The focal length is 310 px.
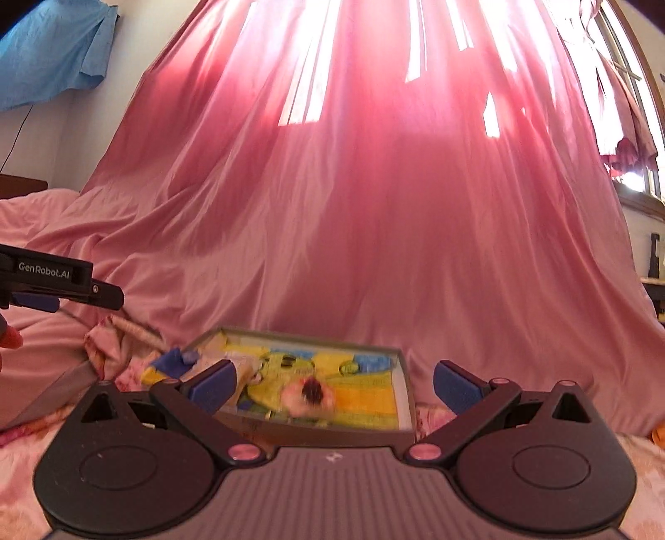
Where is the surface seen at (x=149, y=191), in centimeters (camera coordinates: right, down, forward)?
(-53.9, -28.5, 75.1)

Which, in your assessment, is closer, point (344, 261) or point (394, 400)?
point (394, 400)

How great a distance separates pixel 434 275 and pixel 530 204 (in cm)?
25.3

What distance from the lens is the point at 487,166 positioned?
0.566 metres

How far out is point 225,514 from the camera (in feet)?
0.127

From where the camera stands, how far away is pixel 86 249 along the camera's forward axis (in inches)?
19.70

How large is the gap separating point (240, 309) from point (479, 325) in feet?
1.630

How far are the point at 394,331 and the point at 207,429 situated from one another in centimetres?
58.1

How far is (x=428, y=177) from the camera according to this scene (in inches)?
24.93

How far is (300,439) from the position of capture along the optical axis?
310 millimetres

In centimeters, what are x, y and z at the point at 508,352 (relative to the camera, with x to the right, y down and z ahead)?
(35.8, 13.1, 55.3)

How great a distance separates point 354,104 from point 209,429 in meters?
0.638

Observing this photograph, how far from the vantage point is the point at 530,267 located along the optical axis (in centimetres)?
51.8

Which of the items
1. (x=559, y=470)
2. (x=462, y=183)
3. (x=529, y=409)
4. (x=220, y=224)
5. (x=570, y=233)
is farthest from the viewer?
(x=220, y=224)

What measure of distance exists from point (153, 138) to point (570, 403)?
41.51 inches

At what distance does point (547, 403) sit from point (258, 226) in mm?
677

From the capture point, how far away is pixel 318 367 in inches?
20.07

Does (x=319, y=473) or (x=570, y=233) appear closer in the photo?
(x=319, y=473)

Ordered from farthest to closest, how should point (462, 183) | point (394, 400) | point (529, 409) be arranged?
point (462, 183)
point (394, 400)
point (529, 409)

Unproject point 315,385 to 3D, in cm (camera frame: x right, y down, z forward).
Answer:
(-2.6, 12.7, 39.2)

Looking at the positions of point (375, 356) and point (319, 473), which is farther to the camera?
point (375, 356)

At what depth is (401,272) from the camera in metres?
0.631

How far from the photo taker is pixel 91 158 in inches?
33.96
